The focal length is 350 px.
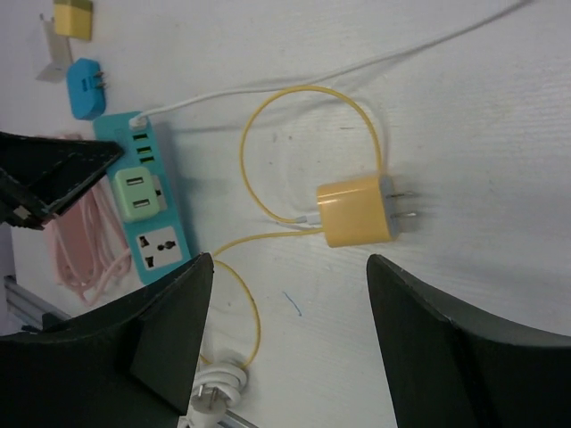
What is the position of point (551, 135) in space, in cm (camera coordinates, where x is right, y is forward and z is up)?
(13.2, 17.6, 4.3)

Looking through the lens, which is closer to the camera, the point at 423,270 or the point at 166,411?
the point at 166,411

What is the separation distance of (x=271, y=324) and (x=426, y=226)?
0.16 m

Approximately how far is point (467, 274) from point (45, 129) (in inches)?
23.27

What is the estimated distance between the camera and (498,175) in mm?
192

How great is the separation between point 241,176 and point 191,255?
0.11 metres

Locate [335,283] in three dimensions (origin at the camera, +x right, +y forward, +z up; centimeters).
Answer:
(3.2, 26.1, -4.7)

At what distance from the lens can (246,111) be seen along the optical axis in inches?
11.42

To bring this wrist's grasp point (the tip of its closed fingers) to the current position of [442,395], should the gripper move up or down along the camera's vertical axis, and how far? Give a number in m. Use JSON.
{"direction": "down", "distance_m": 0.020}

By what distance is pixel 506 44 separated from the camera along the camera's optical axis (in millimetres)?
183

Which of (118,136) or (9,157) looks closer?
(9,157)

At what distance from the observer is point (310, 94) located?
0.831ft

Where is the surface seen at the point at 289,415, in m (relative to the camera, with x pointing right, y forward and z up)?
(-0.003, 0.304, -0.171)

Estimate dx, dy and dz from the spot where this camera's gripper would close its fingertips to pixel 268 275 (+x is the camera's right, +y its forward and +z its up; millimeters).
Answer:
(-19, 149, -29)

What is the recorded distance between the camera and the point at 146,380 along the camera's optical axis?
82mm

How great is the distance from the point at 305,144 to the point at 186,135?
5.39 inches

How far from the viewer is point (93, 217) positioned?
45.2cm

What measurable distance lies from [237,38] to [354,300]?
0.23 m

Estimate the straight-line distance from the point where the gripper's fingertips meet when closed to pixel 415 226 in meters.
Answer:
0.11

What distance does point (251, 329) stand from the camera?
0.32 m

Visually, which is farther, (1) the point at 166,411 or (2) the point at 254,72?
(2) the point at 254,72

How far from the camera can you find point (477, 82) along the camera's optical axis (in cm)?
19.2

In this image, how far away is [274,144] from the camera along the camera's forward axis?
278 mm

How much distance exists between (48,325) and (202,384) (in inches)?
16.03

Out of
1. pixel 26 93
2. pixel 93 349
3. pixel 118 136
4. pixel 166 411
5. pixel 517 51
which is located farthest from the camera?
pixel 26 93

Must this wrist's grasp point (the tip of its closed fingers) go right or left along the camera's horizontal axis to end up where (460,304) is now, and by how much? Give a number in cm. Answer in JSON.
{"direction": "right", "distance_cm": 4.5}

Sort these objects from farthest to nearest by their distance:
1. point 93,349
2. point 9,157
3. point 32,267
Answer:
1. point 32,267
2. point 9,157
3. point 93,349
